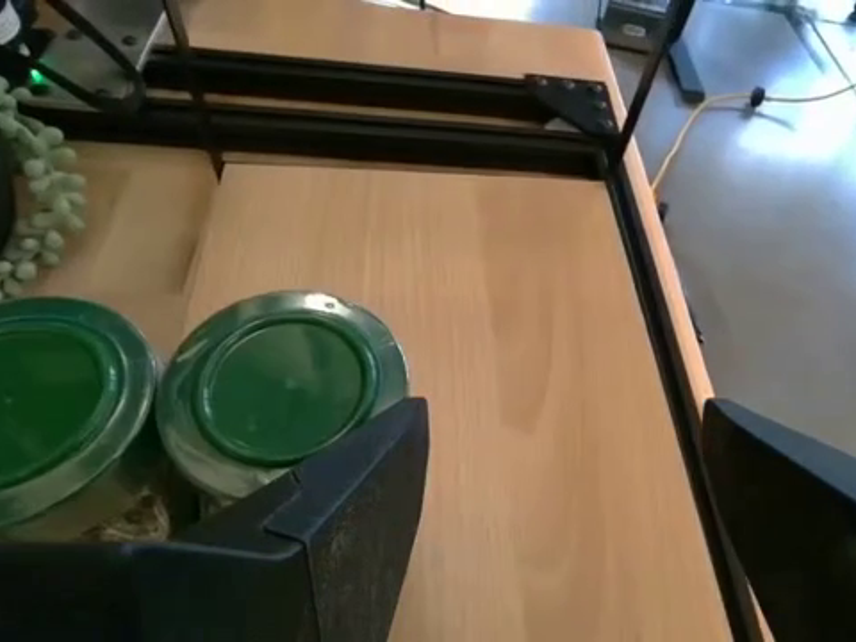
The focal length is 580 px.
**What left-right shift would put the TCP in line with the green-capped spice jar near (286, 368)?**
About 5.3 cm to the left.

